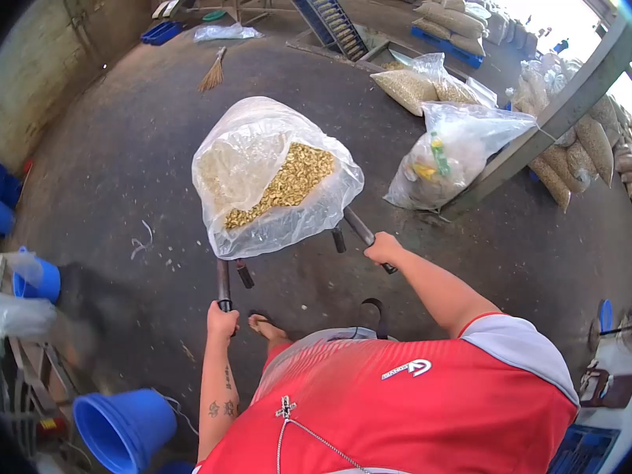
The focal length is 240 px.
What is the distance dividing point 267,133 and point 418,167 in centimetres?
91.3

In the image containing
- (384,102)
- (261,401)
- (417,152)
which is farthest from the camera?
(384,102)

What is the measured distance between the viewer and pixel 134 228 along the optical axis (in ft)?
5.27

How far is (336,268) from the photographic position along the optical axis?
1.57 meters

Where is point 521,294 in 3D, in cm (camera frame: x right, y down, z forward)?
(172.7, 49.5, 146.8)

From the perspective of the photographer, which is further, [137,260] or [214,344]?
[137,260]

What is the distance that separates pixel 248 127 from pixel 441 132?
90.1cm

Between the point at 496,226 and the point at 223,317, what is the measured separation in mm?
2109

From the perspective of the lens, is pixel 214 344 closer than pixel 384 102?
Yes

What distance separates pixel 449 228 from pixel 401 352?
67.26 inches

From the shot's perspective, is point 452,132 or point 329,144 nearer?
point 329,144

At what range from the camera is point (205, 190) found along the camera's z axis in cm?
67.2

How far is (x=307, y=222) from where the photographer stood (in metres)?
0.69

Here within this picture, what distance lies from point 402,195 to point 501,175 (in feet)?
2.39

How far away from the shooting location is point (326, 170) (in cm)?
79.5

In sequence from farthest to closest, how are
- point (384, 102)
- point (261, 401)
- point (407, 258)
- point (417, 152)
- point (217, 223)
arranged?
point (384, 102), point (417, 152), point (217, 223), point (407, 258), point (261, 401)

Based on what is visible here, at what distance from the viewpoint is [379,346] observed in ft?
0.84

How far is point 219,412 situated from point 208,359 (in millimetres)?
125

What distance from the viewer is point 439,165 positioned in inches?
40.24

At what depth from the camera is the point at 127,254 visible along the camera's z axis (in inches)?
60.36

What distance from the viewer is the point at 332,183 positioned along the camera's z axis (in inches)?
27.82

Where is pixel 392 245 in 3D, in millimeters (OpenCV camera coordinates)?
(185, 20, 572)

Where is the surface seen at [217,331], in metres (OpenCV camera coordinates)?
(-0.219, 0.211, 0.481)
